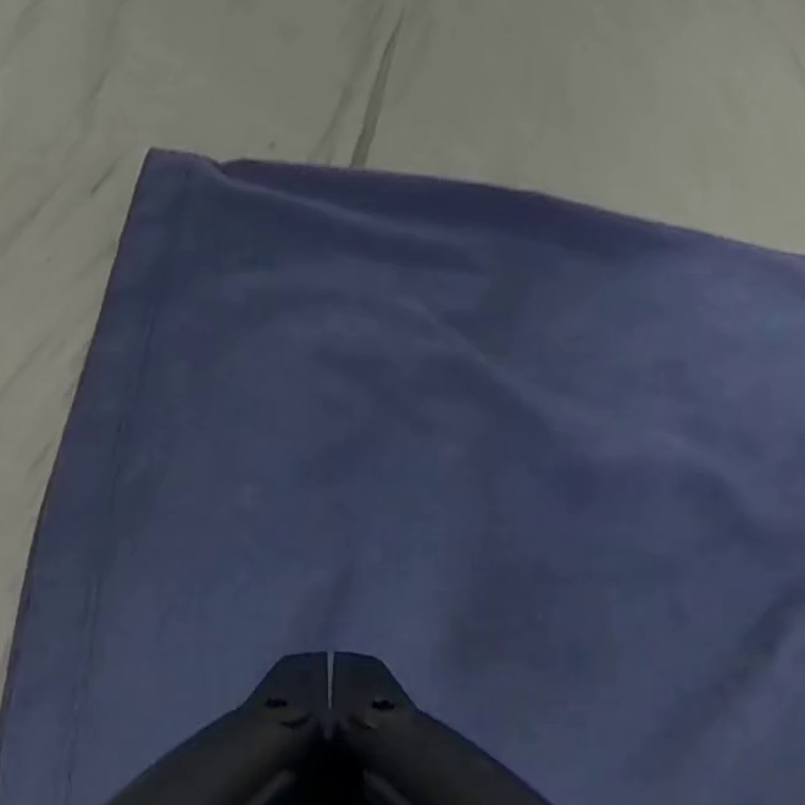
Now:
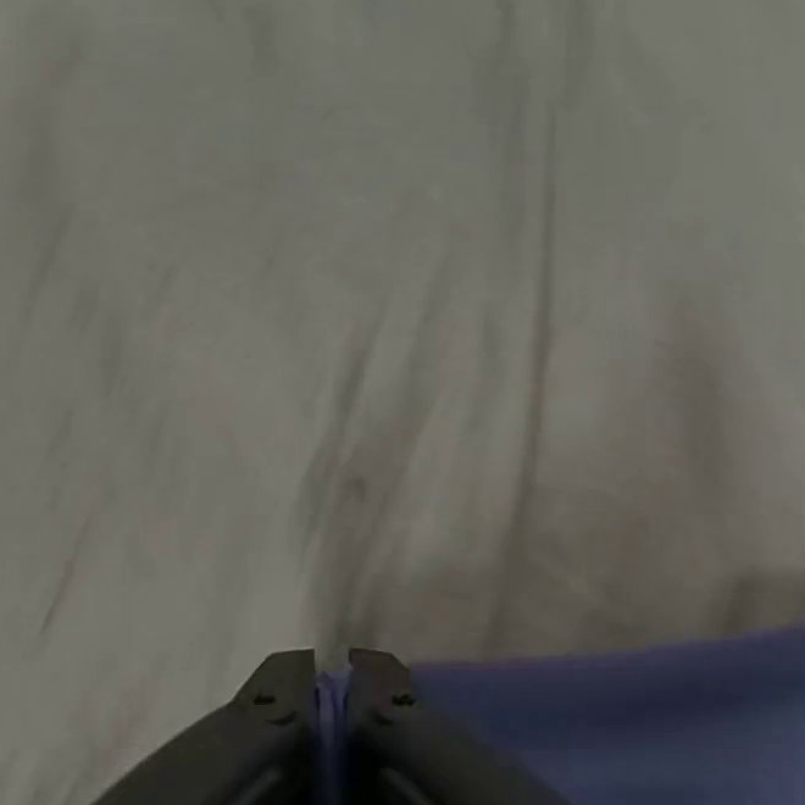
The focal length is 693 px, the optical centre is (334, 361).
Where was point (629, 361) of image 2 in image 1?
[436, 118]
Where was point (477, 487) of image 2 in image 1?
[339, 155]
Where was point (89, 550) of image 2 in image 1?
[132, 172]
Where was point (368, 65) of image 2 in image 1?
[297, 0]
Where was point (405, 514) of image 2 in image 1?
[299, 162]
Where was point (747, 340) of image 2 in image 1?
[518, 117]
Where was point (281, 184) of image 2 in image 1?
[243, 46]
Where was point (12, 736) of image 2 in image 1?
[78, 246]
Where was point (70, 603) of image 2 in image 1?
[119, 191]
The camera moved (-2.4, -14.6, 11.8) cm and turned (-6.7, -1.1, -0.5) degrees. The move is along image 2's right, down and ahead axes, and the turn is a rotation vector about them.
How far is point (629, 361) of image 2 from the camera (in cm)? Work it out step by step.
Match in image 1: (436, 118)
Lens distortion: too large to triangulate
Depth: about 17.1 cm
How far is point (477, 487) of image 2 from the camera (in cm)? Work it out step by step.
Match in image 1: (339, 155)
Lens distortion: small
With the camera's turn undone = (339, 155) rotated by (6.7, 1.1, 0.5) degrees = (355, 63)
Shift in y = 63 - 487 = -424 px
Pixels from centre = 63 - 361 = -298 px
Depth = (focal length * move down - pixels from centre * move ahead) / shift = (693 * (-14.6) - (-298) * 11.8) / (-424) = (-10117.8 - (-3516.4)) / (-424) = -6601.4 / (-424) = 15.6 cm
